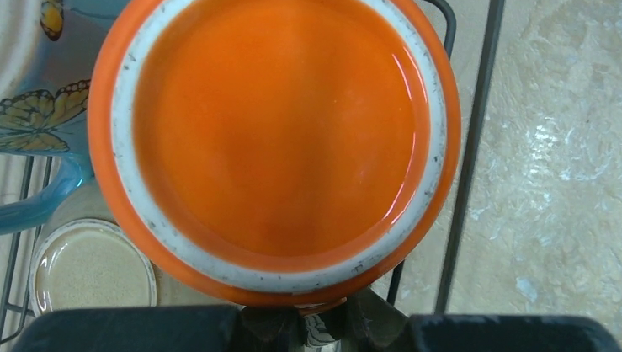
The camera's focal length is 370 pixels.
Q: distance between the spot at (235, 90) and the spot at (228, 268), in millimeters?
=> 43 mm
Work out how far the spot at (124, 290) is from the spot at (270, 258). Answer in millimeters.
=> 89 mm
Could you estimate how far the spot at (61, 40) is from the camera, in millimeters?
=> 110 mm
At what distance from the camera does the spot at (235, 90) appear, in millimeters?
=> 93 mm
What is the depth value of the spot at (270, 258), in millimeters?
=> 91 mm
How far does the spot at (17, 317) lie from the point of view of this shot, in millimeters?
=> 255 mm
what's the real distance the spot at (17, 317) to the spot at (59, 286)
Answer in millimeters.
=> 150 mm
